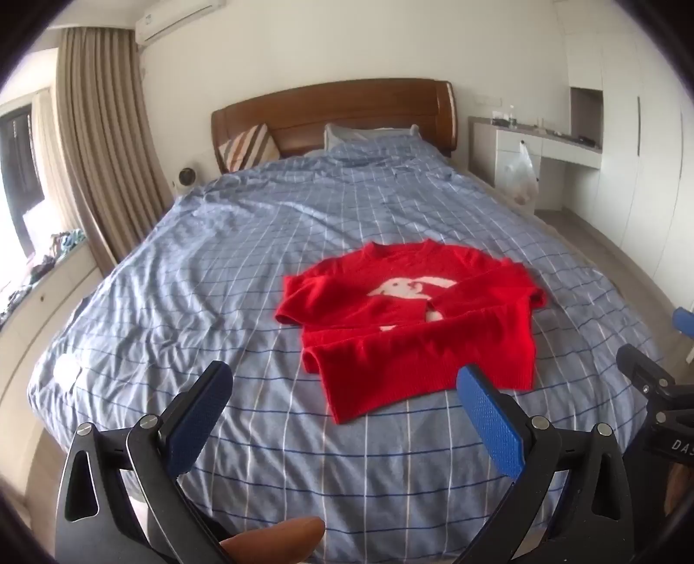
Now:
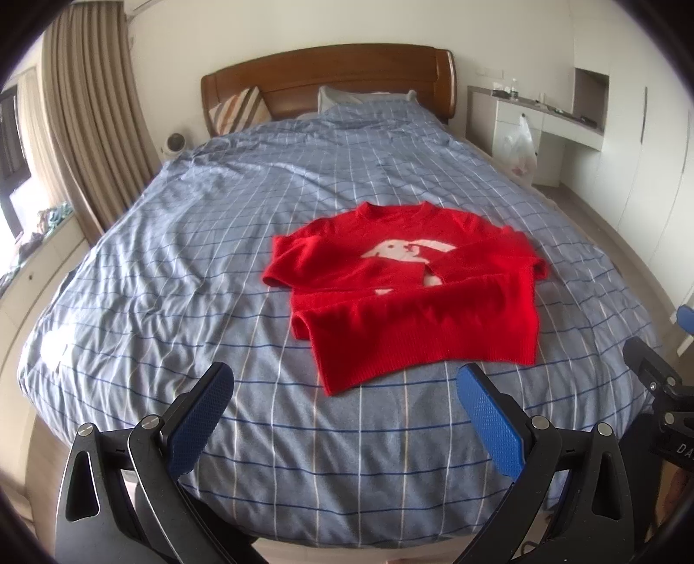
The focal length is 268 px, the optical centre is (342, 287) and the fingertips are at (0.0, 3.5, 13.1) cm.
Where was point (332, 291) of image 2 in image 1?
[340, 328]
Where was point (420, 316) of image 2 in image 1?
[421, 349]
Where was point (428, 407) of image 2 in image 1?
[429, 433]
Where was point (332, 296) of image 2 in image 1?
[340, 333]
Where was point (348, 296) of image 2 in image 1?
[355, 333]
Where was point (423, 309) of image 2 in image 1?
[425, 343]
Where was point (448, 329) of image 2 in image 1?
[449, 360]
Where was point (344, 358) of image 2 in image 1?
[351, 390]
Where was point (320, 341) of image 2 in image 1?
[329, 374]
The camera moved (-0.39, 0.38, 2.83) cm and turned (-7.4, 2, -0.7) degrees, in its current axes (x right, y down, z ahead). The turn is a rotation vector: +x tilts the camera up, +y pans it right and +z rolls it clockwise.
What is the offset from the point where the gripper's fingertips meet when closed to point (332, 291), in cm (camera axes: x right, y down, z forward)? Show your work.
In image 1: (340, 328)
Lens distortion: small
With the camera's turn undone = (340, 328) rotated by (7.4, -2, 0.7) degrees = (330, 293)
Disparity in x = 330 − 332 = -2 px, too small to triangulate
Depth ≈ 37.4 cm
Right of the camera = (x − centre x) × depth ÷ focal length = (332 − 342) × 37.4 ÷ 268 = -1.4 cm
Down from the camera = (y − centre y) × depth ÷ focal length = (291 − 287) × 37.4 ÷ 268 = 0.6 cm
From the fingertips = (right, down, depth) − fingertips = (-1.4, 0.6, 37.4) − (0.0, 3.5, 13.1) = (-1.4, -2.9, 24.3) cm
Between the fingers? no
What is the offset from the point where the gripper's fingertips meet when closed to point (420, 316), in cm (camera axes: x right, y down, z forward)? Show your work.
In image 1: (421, 349)
Lens distortion: too large to triangulate
Depth ≈ 32.1 cm
Right of the camera ≈ 9.6 cm
Down from the camera ≈ 3.5 cm
From the fingertips = (right, down, depth) − fingertips = (9.6, 3.5, 32.1) − (0.0, 3.5, 13.1) = (9.6, 0.0, 19.0) cm
Between the fingers? no
